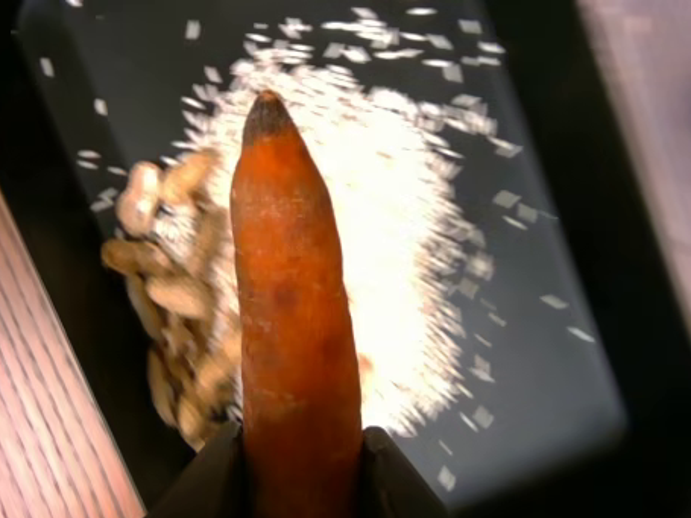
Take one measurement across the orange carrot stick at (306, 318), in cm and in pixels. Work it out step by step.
Actual size ≈ 1.9 cm
Edge pixels: (241, 321), (350, 316)
Size in pixels = √((350 − 241)² + (321 − 316)²) = 109 px
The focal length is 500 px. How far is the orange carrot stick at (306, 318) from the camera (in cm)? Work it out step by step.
Distance = focal length × actual size / size in pixels = 500 × 1.9 / 109 = 8.7 cm
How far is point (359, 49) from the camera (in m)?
0.186
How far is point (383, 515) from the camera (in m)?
0.065
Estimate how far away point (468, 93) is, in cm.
18.8
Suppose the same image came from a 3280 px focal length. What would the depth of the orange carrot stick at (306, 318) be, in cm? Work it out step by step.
Distance = focal length × actual size / size in pixels = 3280 × 1.9 / 109 = 57.2 cm
